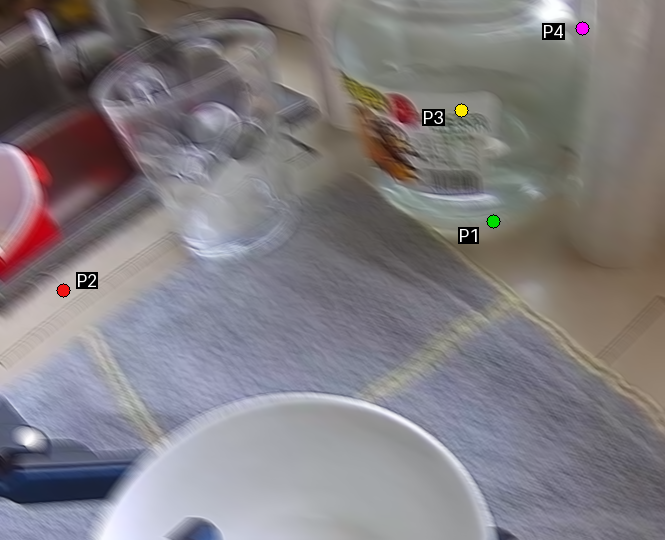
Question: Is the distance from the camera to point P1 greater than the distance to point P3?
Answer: yep

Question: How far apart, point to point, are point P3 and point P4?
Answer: around 2.6 inches

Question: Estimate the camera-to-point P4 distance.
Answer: around 8.8 inches

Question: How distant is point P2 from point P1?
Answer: around 8.8 inches

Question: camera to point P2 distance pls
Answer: around 12.1 inches

